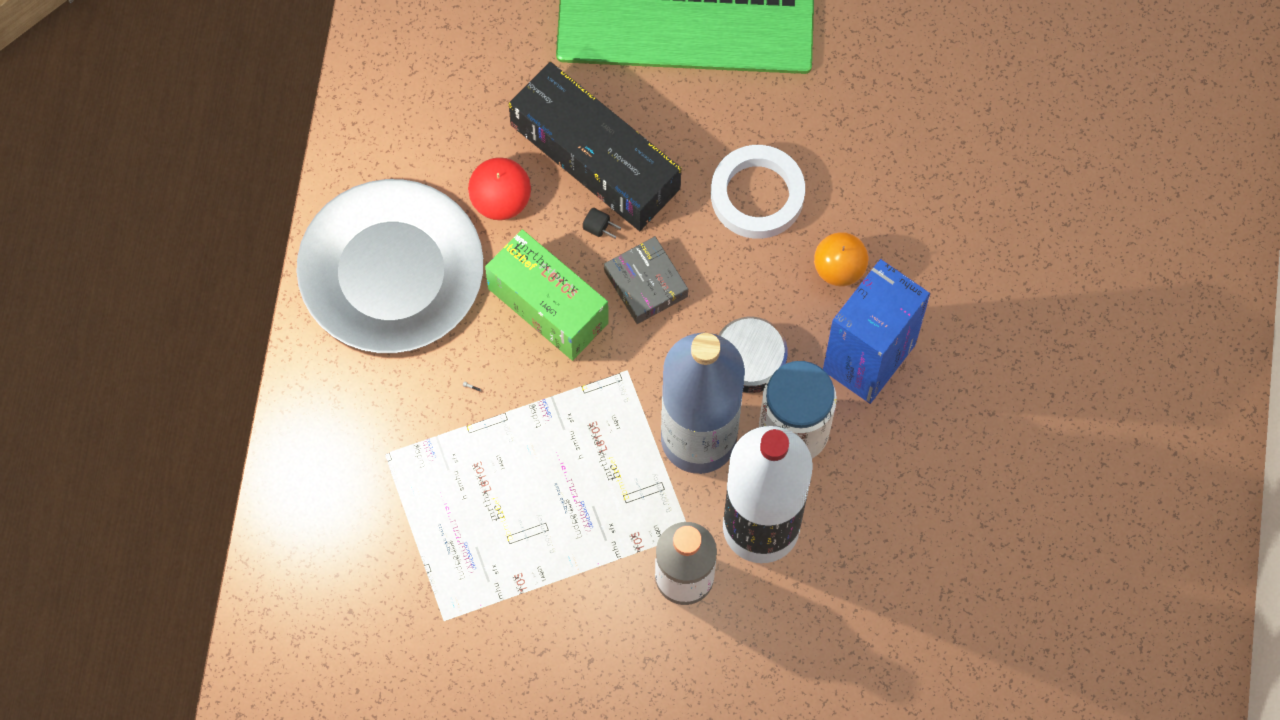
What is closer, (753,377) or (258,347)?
(753,377)

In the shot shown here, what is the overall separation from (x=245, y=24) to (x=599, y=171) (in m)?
1.243

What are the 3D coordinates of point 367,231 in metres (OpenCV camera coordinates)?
(-0.322, -0.152, 3.320)

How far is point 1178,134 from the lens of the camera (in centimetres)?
337.1

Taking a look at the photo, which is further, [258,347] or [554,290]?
[258,347]

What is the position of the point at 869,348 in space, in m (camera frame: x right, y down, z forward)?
(0.254, -0.013, 3.105)

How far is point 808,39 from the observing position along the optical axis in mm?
3397

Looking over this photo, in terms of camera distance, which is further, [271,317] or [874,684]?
[271,317]

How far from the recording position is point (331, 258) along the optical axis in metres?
3.305

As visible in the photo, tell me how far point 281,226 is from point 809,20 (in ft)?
3.725

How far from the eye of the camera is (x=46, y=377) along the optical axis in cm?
415.4

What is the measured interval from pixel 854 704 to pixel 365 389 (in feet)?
2.198

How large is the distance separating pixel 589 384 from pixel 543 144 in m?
0.299

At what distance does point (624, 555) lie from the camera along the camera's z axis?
3194 millimetres

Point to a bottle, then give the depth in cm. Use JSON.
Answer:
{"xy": [685, 563], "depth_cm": 305.9}

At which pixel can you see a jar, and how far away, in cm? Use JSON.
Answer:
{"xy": [800, 403], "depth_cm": 311.1}

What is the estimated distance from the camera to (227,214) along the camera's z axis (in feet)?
13.917

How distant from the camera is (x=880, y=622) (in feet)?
10.397

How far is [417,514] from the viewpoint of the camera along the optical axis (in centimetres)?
320.9
